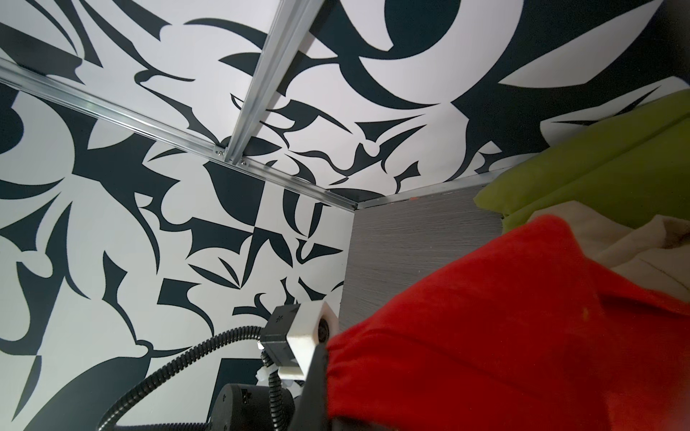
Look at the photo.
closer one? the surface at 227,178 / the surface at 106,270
the surface at 106,270
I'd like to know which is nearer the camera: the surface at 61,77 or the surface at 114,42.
the surface at 114,42
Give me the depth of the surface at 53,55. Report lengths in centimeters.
approx. 41.1 cm
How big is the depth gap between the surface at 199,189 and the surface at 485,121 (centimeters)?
approx. 27.5 cm
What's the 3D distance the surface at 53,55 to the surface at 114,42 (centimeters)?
approx. 16.7 cm
